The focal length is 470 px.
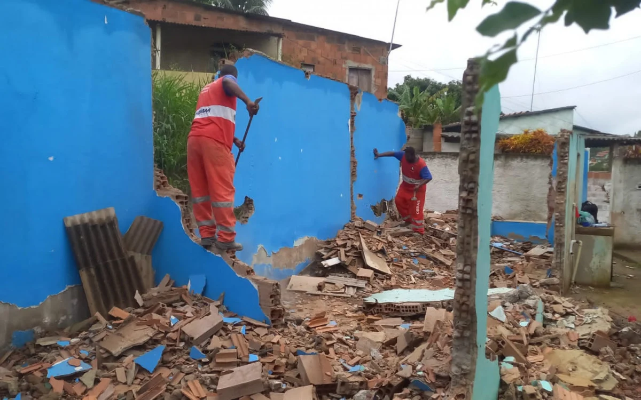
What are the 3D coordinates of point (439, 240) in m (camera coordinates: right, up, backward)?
(2.59, -0.89, -10.16)

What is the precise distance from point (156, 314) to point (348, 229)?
5.24 metres

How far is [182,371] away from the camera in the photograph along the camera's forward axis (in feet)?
12.1

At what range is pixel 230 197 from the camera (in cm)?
474

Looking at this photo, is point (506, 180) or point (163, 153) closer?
point (163, 153)

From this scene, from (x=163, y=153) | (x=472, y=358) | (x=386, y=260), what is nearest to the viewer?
(x=472, y=358)

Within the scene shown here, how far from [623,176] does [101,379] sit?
1642cm

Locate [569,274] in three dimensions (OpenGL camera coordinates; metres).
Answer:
(4.98, -1.50, -9.33)

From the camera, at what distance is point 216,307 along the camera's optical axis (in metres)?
4.57

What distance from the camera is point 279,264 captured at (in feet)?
22.6

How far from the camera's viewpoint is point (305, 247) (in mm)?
7758

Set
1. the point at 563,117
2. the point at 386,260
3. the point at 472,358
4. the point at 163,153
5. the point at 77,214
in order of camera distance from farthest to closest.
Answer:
the point at 563,117 → the point at 386,260 → the point at 163,153 → the point at 77,214 → the point at 472,358

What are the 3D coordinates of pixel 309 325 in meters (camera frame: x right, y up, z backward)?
(-0.12, -1.38, -5.11)

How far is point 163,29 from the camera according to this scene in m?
14.6

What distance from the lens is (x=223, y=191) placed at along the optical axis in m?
4.68

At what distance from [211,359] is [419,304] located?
2730 mm

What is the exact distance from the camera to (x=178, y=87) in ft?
19.9

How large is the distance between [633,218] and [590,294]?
746 centimetres

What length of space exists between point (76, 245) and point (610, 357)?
5826mm

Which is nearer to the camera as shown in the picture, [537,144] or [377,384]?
[377,384]

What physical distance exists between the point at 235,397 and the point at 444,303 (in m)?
3.07

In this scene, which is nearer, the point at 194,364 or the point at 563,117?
the point at 194,364

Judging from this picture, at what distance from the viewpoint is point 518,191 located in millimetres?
13055
